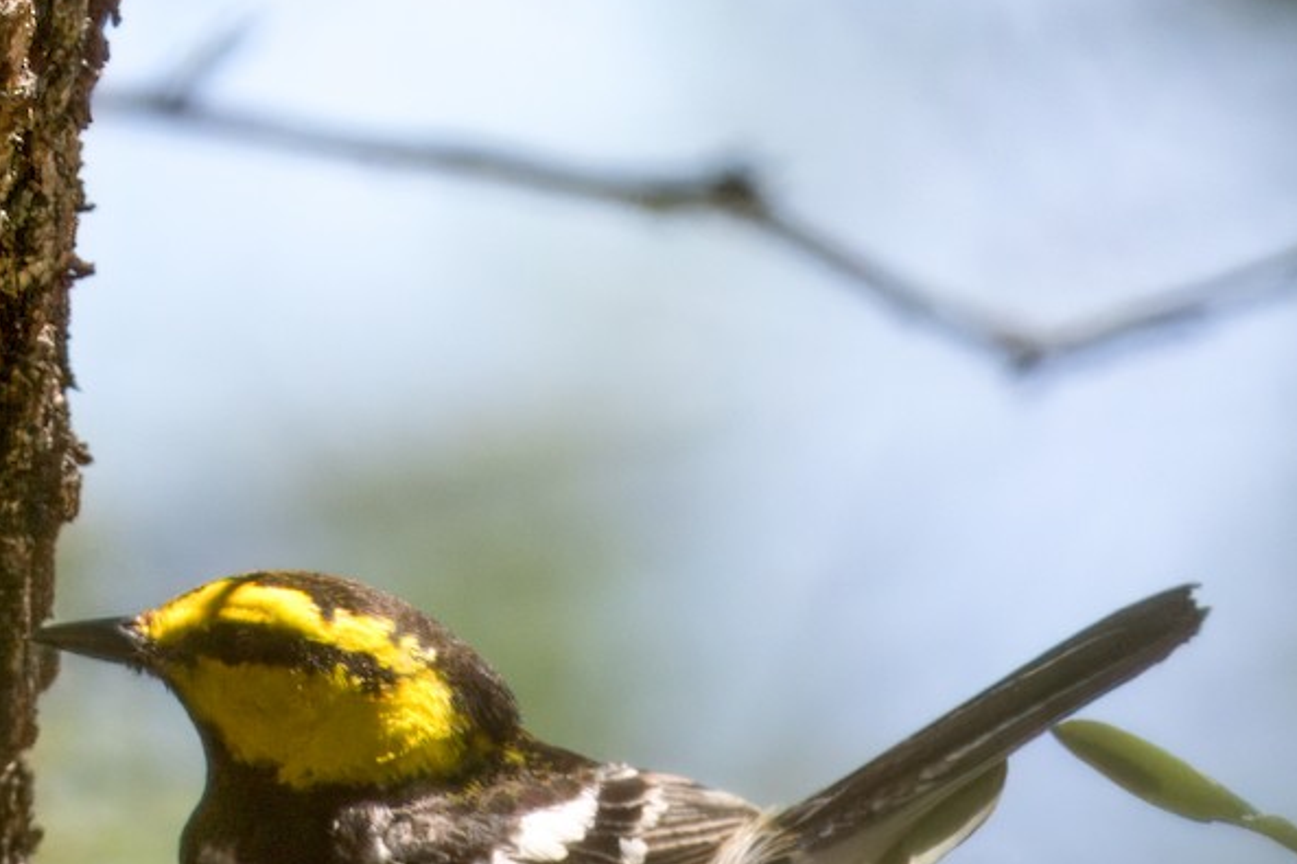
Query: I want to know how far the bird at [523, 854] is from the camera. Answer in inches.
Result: 14.4
